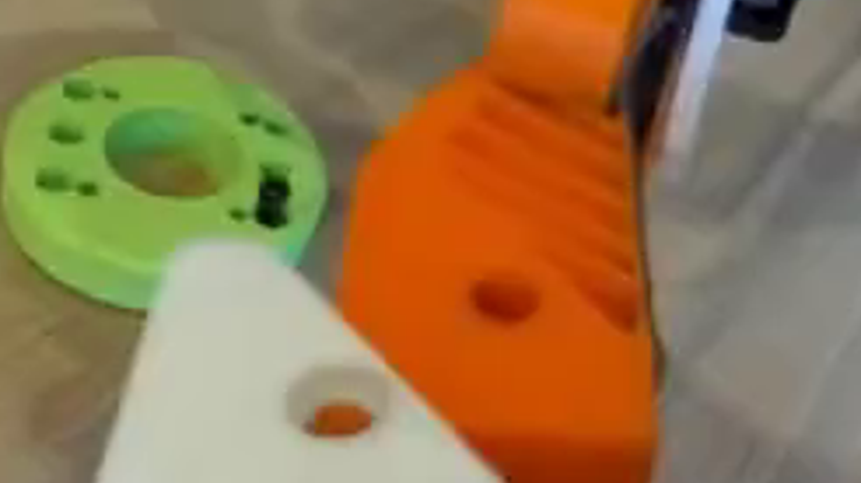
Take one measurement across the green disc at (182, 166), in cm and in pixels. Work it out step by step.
Physical size: about 9.0 cm
Endpoints: (8, 219), (306, 129)
Size in the image = sqrt((306 - 8)^2 + (219 - 129)^2) = 311 px
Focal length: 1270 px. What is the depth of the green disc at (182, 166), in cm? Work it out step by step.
Depth = focal length * physical size / size in the image = 1270 * 9.0 / 311 = 36.8 cm
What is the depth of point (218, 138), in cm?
38.0
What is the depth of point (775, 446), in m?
0.38
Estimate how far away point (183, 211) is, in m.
0.35
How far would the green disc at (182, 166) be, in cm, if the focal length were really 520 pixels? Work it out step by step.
Depth = focal length * physical size / size in the image = 520 * 9.0 / 311 = 15.0 cm
